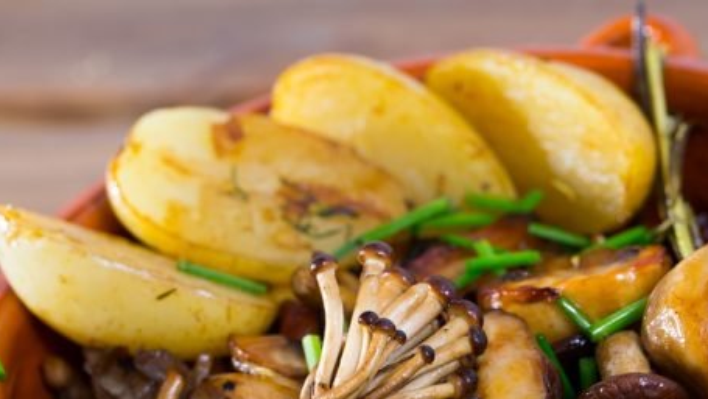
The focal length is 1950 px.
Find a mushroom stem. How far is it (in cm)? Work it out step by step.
Location: (329, 318)
Endpoints: (329, 256), (329, 385)
Span in the image = 385 - 256 = 129 px
Real span ≈ 2.4 cm
Depth = focal length * real span / span in the image = 1950 * 2.4 / 129 = 36.3 cm
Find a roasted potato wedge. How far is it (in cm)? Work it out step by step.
Location: (243, 192)
Endpoints: (106, 173), (405, 208)
Span in the image = sqrt((405 - 106)^2 + (208 - 173)^2) = 301 px
Real span ≈ 6.5 cm
Depth = focal length * real span / span in the image = 1950 * 6.5 / 301 = 42.1 cm
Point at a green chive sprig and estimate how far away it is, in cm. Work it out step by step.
Location: (397, 225)
Endpoints: (333, 253), (450, 201)
Span in the image = sqrt((450 - 333)^2 + (253 - 201)^2) = 128 px
Real span ≈ 2.7 cm
Depth = focal length * real span / span in the image = 1950 * 2.7 / 128 = 41.1 cm
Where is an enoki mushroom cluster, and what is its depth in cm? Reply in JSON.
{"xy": [389, 356], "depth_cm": 35.1}
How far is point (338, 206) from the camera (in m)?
0.42
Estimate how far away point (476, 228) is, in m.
0.42
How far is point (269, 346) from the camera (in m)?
0.39
